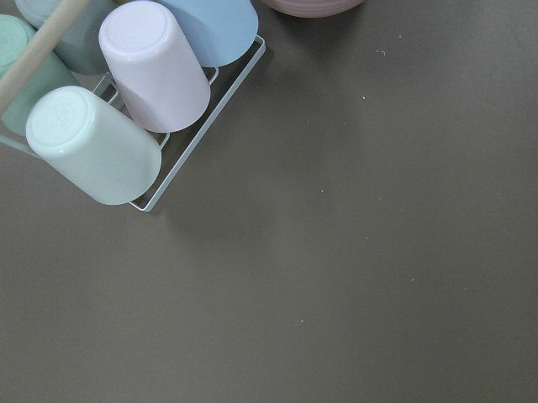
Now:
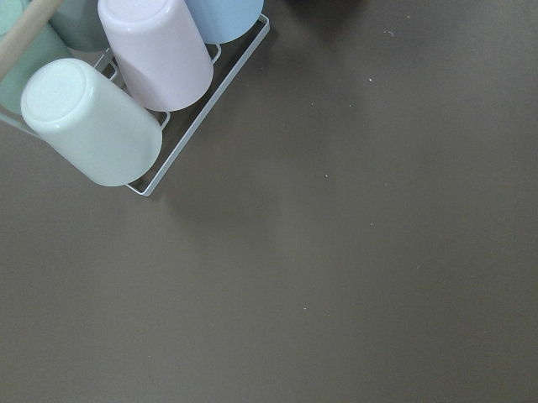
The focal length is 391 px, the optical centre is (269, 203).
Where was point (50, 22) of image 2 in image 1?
[54, 50]
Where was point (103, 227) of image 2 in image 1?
[106, 243]
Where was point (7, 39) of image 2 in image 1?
[14, 69]
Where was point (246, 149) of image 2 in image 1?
[244, 166]
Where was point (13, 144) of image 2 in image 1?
[18, 162]
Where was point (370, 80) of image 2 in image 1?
[363, 98]
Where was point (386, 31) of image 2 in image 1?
[378, 50]
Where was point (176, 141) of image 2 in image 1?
[176, 158]
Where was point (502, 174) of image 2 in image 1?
[493, 188]
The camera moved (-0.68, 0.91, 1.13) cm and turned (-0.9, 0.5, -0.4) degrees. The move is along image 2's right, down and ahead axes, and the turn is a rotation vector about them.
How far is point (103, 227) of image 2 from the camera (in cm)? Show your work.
Same point in image 1: (106, 243)
Lens distortion: small
With the camera's turn undone = (106, 243) rotated by (0.9, -0.5, 0.4) degrees = (102, 236)
Shift in y = 236 - 227 = 9 px, too small to triangulate
Estimated depth ~ 40.4 cm
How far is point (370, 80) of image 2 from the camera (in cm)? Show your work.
Same point in image 1: (363, 98)
Lens distortion: small
With the camera's turn undone = (363, 98) rotated by (0.9, -0.5, 0.4) degrees = (361, 92)
Shift in y = 92 - 80 = 12 px
Pixels from centre = 92 - 203 = -111 px
Depth = (focal length * move down - pixels from centre * move ahead) / shift = (391 * 0.91 - (-111) * 1.13) / 12 = (355.81 - (-125.43)) / 12 = 481.24 / 12 = 40.1 cm
